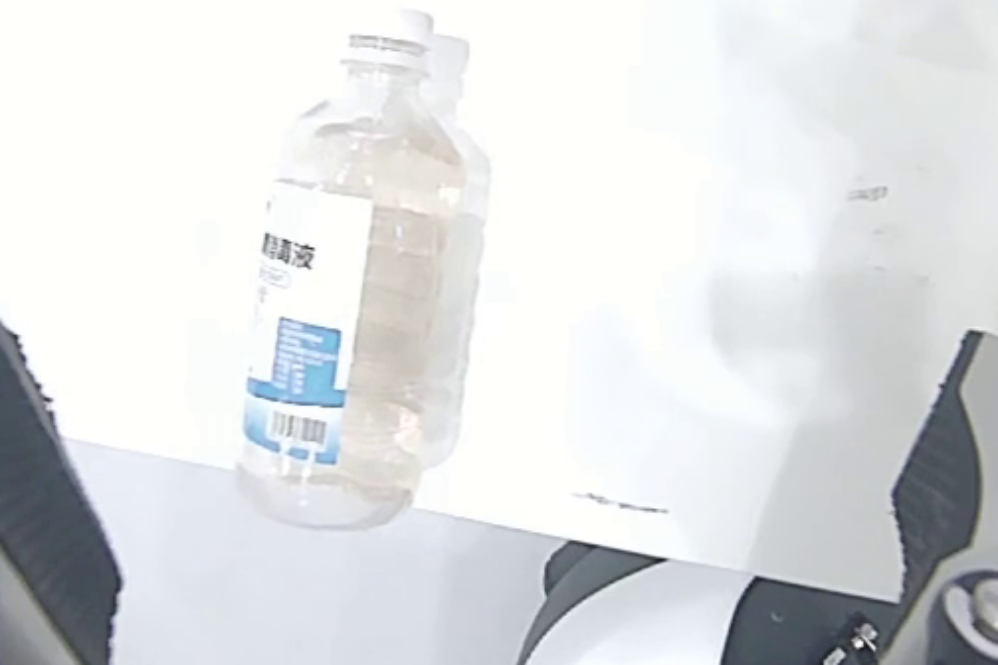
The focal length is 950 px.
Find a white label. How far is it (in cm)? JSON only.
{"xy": [309, 232], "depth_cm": 31.2}
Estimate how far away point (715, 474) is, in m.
0.360
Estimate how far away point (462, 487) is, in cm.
37.8
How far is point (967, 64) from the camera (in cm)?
33.0
